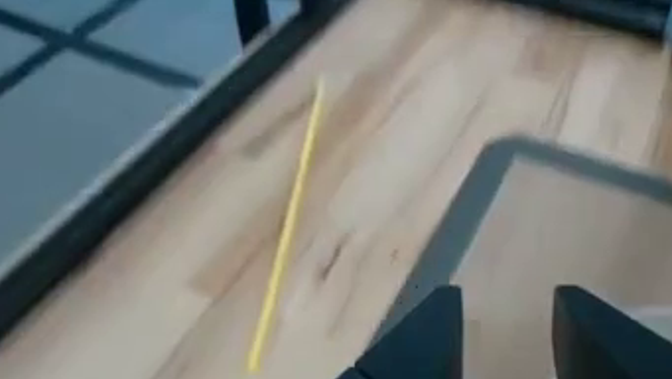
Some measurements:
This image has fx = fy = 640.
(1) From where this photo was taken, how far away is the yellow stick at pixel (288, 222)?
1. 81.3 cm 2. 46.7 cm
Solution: 2. 46.7 cm
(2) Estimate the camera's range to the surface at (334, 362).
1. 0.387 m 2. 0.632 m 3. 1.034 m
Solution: 1. 0.387 m
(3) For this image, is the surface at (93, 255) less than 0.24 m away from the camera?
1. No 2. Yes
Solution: 1. No
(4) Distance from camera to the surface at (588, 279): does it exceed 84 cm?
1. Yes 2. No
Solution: 2. No
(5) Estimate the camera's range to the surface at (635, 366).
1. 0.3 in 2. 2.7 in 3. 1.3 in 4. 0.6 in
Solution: 2. 2.7 in
